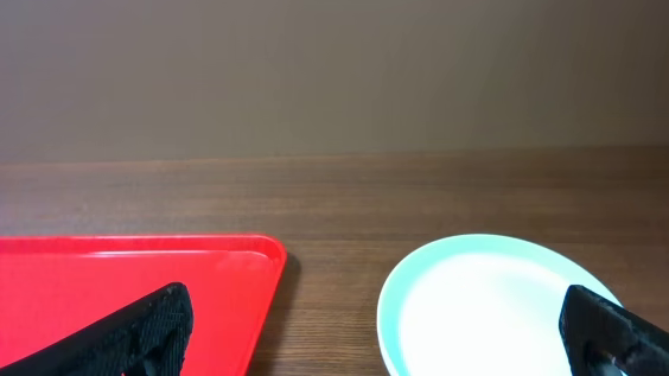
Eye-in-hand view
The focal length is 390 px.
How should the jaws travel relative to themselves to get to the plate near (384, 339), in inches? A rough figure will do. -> Right by 0 inches, down by 6 inches, forward by 5 inches
